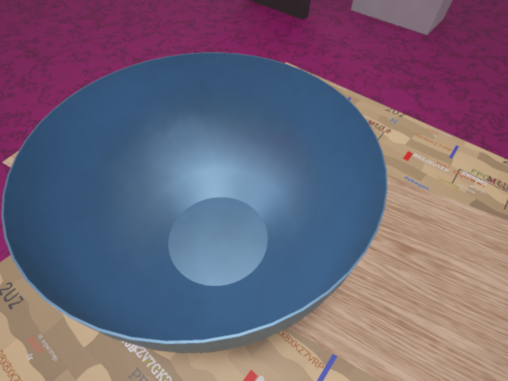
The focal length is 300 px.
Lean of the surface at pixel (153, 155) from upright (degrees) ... 34
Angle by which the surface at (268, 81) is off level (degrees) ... 86
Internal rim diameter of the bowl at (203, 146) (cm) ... 25.2
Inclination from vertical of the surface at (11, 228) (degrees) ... 1
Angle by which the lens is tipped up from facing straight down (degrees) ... 37
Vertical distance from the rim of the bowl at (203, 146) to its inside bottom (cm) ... 13.6
